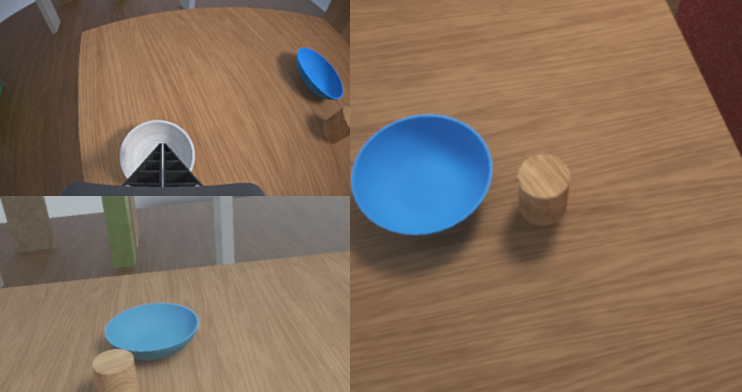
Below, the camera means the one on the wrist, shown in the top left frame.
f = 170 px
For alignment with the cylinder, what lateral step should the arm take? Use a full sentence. The lateral offset of the cylinder from the gripper fingertips is 32.6 centimetres right.
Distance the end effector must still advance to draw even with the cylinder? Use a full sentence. The approach depth from the fingertips to the cylinder is about 3.3 centimetres.
